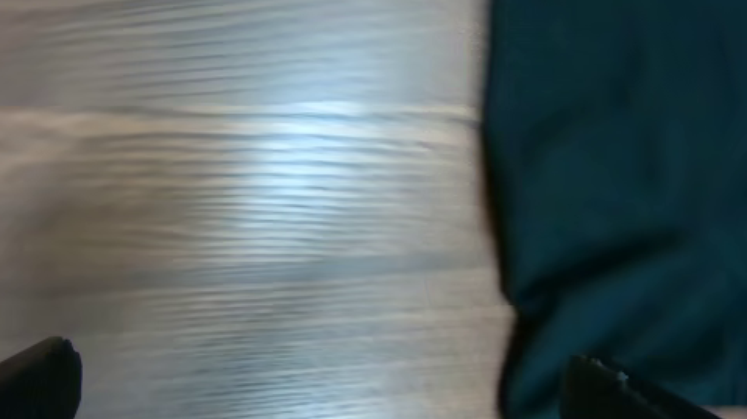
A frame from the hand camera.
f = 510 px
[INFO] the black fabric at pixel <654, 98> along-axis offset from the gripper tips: 188 millimeters
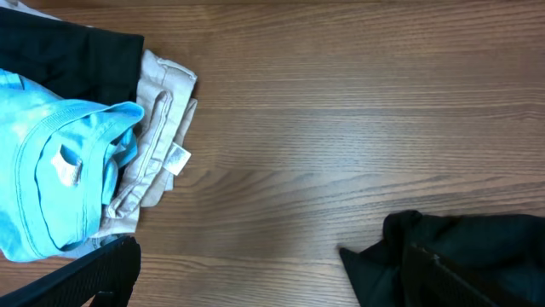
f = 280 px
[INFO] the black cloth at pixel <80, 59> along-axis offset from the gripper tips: 266 millimeters
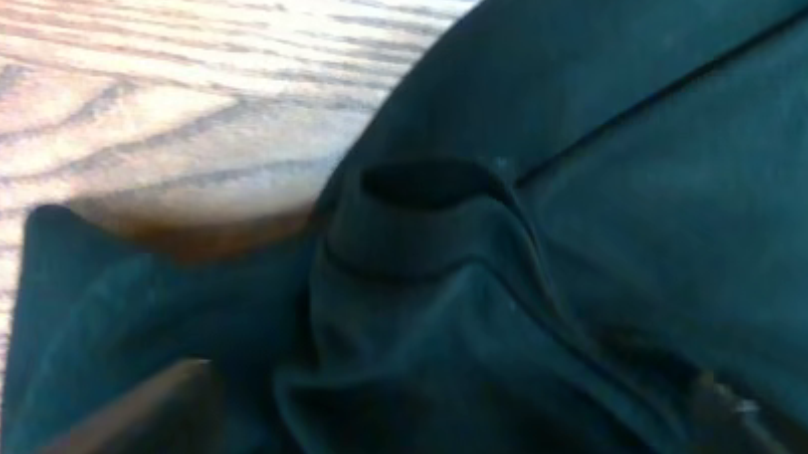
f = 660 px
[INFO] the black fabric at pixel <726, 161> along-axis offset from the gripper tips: 79 millimeters
